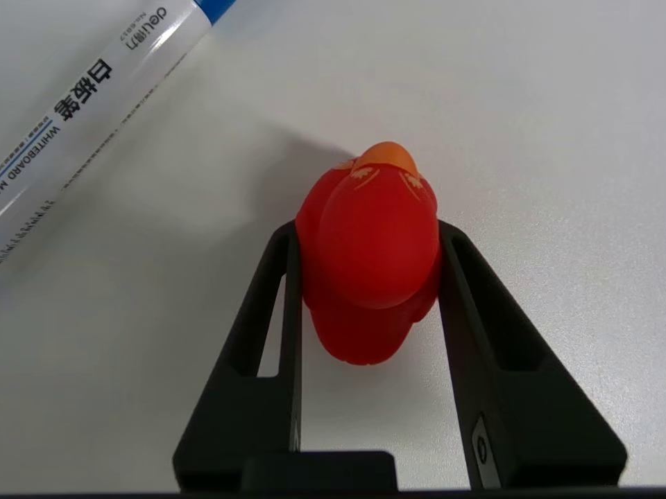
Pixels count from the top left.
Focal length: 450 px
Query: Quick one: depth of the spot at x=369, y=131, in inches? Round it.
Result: 5 in
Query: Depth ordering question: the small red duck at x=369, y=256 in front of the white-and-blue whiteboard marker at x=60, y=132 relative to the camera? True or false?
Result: True
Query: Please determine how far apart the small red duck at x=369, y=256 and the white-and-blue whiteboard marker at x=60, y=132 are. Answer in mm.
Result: 90 mm
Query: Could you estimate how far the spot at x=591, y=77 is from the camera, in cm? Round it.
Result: 14 cm
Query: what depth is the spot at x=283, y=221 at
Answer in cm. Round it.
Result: 13 cm
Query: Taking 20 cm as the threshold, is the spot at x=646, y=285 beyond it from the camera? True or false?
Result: False
